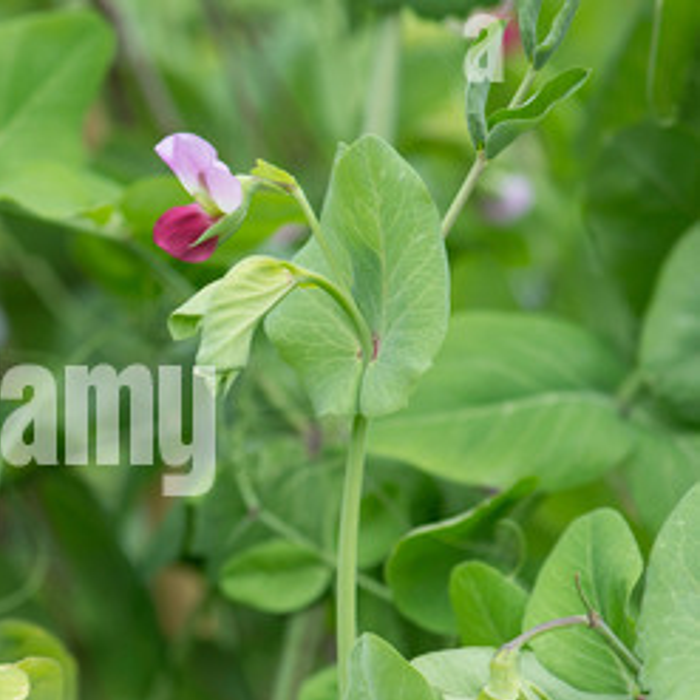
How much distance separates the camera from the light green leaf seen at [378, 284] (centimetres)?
Looks like 50.8 centimetres.

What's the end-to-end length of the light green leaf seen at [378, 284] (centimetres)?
I'd say 6.2 centimetres.

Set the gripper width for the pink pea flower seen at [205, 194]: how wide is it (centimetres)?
Roughly 1.8 centimetres.

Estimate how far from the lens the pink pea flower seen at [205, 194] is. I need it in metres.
Looks like 0.495 metres.

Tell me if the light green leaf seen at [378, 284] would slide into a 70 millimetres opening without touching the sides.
yes

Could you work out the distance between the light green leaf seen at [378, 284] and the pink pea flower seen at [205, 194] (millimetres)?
47 millimetres or so.

